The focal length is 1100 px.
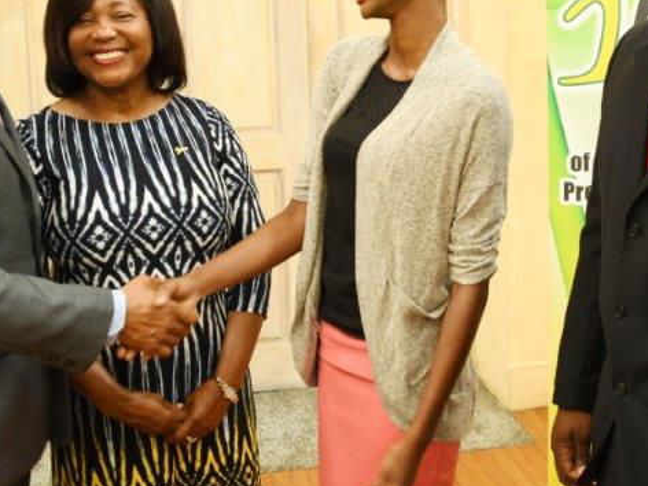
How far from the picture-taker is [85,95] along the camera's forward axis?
84.4 inches

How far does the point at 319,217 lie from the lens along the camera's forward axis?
2.05m

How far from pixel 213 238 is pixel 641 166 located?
0.88 metres

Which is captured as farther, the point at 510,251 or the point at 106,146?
the point at 510,251

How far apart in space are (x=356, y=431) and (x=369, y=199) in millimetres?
431

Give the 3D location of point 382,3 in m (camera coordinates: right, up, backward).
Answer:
(0.10, 0.42, -1.92)

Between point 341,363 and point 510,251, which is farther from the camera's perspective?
point 510,251

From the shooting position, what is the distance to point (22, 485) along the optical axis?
6.20ft

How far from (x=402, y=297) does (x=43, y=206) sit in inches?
27.1

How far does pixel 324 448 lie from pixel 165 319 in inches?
16.3

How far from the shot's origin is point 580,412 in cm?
184

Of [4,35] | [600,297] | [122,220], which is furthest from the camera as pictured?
[4,35]

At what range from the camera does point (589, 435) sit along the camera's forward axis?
72.4 inches

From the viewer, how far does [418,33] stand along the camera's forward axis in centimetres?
193

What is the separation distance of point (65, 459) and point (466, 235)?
89cm

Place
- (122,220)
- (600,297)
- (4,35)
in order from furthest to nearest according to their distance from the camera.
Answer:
(4,35), (122,220), (600,297)

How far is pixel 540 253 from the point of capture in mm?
4210

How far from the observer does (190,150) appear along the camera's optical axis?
2.12 meters

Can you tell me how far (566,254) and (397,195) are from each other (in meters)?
1.42

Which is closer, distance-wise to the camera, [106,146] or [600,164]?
[600,164]

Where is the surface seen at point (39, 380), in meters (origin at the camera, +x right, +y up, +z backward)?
(-0.47, -0.23, -1.88)

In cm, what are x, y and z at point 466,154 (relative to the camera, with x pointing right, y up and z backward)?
(24, 15, -181)

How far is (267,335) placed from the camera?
15.1 feet
